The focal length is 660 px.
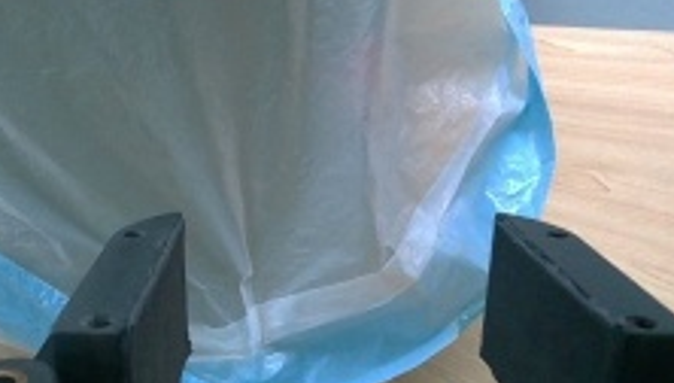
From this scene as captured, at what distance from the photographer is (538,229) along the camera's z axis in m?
0.099

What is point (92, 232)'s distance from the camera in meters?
0.183

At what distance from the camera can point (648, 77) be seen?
42.2 cm

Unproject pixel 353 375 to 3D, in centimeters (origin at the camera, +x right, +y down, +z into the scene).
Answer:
(0.5, 5.4, 19.4)

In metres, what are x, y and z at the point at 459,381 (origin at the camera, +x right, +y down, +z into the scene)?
(0.042, 0.066, 0.232)

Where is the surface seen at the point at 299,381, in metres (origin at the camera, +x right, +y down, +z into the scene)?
(-0.011, 0.056, 0.192)

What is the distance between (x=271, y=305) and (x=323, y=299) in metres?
0.015

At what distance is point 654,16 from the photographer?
174.2cm

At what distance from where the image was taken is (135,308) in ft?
0.242

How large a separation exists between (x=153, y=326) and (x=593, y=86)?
397mm

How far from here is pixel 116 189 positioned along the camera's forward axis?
18.0cm

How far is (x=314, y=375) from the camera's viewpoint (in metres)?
0.193

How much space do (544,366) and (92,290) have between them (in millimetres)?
59

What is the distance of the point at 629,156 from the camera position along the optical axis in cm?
34.4

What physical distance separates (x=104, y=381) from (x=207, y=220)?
114 millimetres

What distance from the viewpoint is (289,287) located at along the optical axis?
0.187 metres

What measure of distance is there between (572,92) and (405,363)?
11.10 inches

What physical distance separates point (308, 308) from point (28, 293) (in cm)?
8.3
